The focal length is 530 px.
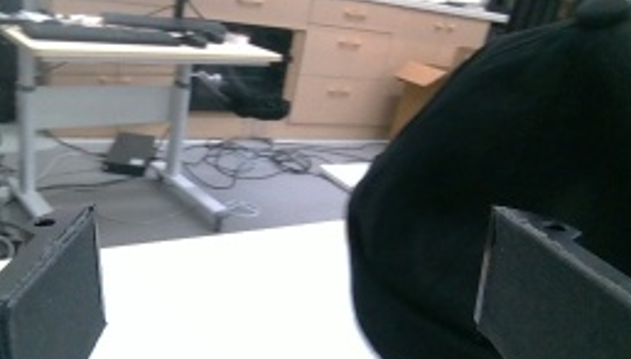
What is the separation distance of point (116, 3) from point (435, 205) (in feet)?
8.305

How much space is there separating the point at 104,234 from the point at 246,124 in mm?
1438

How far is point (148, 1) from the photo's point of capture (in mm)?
2475

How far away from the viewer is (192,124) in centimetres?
285.8

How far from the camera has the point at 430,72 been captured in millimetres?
3217

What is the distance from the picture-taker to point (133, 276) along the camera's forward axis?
439mm

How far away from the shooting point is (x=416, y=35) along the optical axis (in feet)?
11.159

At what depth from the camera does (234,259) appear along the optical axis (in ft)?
1.647

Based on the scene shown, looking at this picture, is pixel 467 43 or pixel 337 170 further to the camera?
pixel 467 43

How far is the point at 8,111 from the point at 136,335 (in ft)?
8.263

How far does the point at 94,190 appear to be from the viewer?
80.28 inches

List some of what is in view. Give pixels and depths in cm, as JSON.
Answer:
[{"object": "cap", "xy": [578, 200], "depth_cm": 19.6}]

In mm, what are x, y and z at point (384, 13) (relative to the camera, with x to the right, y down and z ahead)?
(379, -951, 3219)

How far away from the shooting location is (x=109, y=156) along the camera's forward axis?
228.4 centimetres

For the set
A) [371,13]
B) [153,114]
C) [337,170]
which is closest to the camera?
[153,114]

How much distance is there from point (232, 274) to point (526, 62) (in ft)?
1.095

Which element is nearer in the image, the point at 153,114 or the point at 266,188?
the point at 153,114

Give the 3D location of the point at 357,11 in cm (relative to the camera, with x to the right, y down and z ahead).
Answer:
(21.9, -94.0, 311.5)
